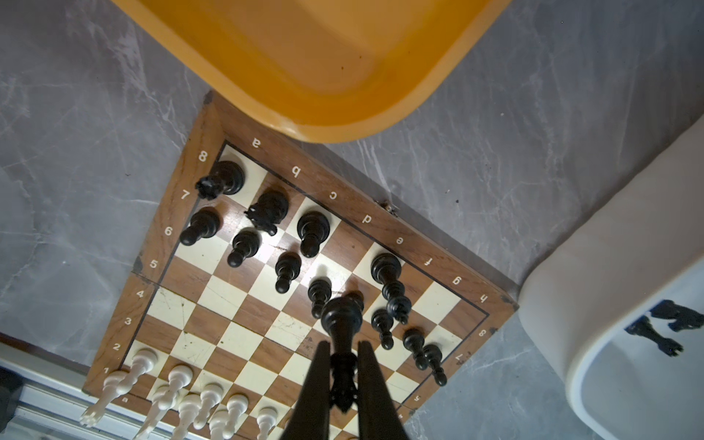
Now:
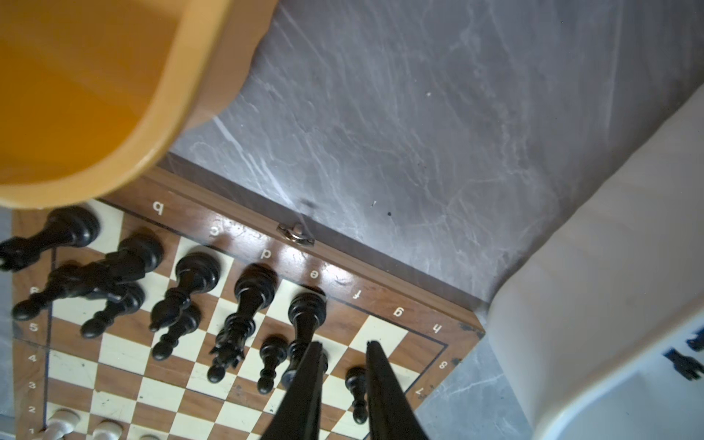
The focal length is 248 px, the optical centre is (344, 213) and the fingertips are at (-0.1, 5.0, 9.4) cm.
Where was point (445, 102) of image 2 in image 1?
[512, 121]
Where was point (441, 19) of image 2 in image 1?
[519, 64]
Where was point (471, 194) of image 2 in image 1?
[520, 193]
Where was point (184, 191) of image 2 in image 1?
[316, 161]
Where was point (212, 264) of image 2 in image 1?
[325, 223]
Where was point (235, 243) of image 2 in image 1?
[346, 207]
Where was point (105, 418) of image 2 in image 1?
[181, 361]
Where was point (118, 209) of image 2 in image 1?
[264, 169]
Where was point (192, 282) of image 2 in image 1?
[315, 234]
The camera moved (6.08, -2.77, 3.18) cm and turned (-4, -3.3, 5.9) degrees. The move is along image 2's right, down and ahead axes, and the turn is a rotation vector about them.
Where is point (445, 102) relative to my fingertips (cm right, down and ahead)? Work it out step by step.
Match in image 1: (512, 121)
Lens distortion: small
With the camera's turn undone = (512, 121) rotated by (4, 3.3, -5.9) degrees = (527, 77)
Parallax in x = 527 − 445 = 82 px
Pixels from centre = 527 − 344 = 183 px
Depth = (focal length × move right − pixels from centre × move ahead) / parallax = (248 × 6.08 − 183 × 3.18) / 82 = (1507.84 − 581.94) / 82 = 925.9 / 82 = 11.3 cm
Right of the camera ≈ 4.6 cm
Down from the camera ≈ -4.8 cm
Offset = (right, down, depth) − fingertips = (4.6, -4.8, 11.3) − (-0.1, 5.0, 9.4) = (4.7, -9.8, 1.9) cm
Would closing now pinch that exact spot? no
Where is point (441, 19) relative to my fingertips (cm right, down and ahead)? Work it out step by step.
Match in image 1: (519, 64)
Lens distortion: small
With the camera's turn undone = (519, 64) rotated by (4, 3.3, -5.9) degrees = (532, 12)
Parallax in x = 532 − 441 = 91 px
Pixels from centre = 532 − 344 = 188 px
Depth = (focal length × move right − pixels from centre × move ahead) / parallax = (248 × 6.08 − 188 × 3.18) / 91 = (1507.84 − 597.84) / 91 = 910 / 91 = 10.0 cm
Right of the camera ≈ 3.9 cm
Down from the camera ≈ -7.4 cm
Offset = (right, down, depth) − fingertips = (3.9, -7.4, 10.0) − (-0.1, 5.0, 9.4) = (4.0, -12.4, 0.6) cm
Would closing now pinch that exact spot? no
